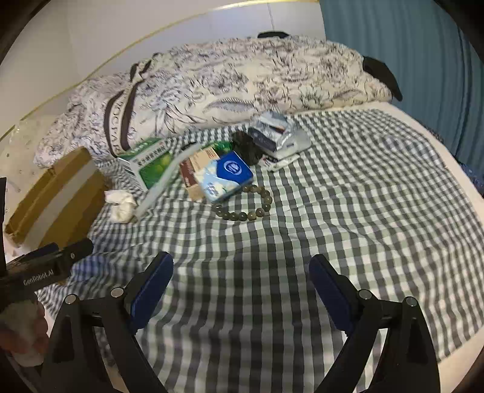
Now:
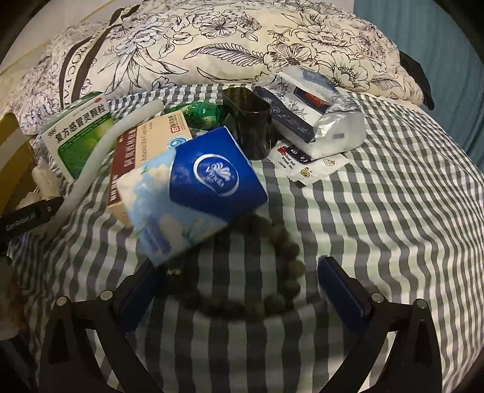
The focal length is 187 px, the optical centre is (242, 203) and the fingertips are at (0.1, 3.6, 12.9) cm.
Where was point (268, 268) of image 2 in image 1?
[257, 202]
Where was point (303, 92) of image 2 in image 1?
[272, 126]
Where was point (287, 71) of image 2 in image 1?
[264, 115]
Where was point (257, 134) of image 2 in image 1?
[250, 153]
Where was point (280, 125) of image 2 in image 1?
[261, 147]
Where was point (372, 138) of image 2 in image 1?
[321, 140]
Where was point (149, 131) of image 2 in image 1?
[197, 158]
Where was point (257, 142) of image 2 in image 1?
[250, 157]
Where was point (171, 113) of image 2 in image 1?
[206, 149]
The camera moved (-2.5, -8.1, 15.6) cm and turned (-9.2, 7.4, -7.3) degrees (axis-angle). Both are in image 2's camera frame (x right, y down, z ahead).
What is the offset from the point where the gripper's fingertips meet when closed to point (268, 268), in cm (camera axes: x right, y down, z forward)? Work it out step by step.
Same point in image 1: (257, 202)
Lens distortion: small
Corrected for the turn = (257, 202) rotated by (9.2, -7.4, 7.3) degrees = (235, 172)
Parallax in y = 172 - 268 = -96 px
Pixels from centre = 172 - 203 = -31 px
Depth = (focal length × move down - pixels from centre × move ahead) / parallax = (187 × (-8.1) - (-31) × 15.6) / (-96) = (-1514.7 - (-483.6)) / (-96) = -1031.1 / (-96) = 10.7 cm
Right of the camera ≈ 1.6 cm
Down from the camera ≈ 3.9 cm
Offset = (right, down, depth) - fingertips = (1.6, 3.9, 10.7) - (0.1, 3.6, 12.9) = (1.5, 0.3, -2.2) cm
Between the fingers? yes
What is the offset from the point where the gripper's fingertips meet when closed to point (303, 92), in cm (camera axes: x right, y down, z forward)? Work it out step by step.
Same point in image 1: (272, 126)
Lens distortion: too large to triangulate
Depth ≈ 16.8 cm
Right of the camera ≈ 6.6 cm
Down from the camera ≈ -11.9 cm
Offset = (right, down, depth) - fingertips = (6.6, -11.9, 16.8) - (0.1, 3.6, 12.9) = (6.5, -15.5, 3.9) cm
Between the fingers? no
